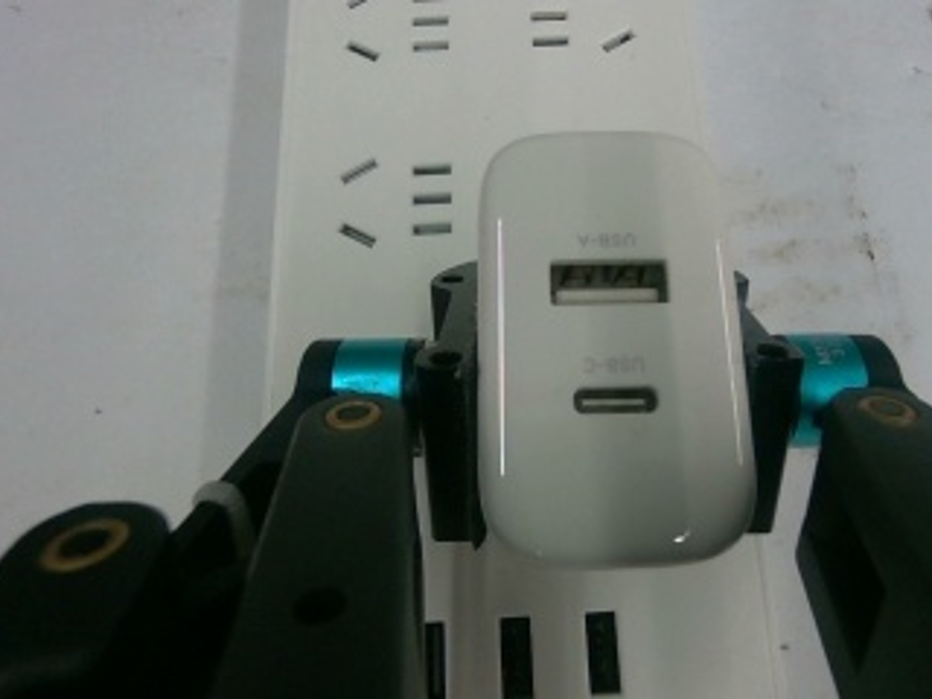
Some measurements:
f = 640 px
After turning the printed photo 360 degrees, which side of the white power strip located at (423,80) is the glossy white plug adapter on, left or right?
right
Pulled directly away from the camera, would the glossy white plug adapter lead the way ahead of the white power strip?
no
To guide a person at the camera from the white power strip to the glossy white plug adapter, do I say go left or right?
right
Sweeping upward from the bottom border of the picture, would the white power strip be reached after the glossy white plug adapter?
yes
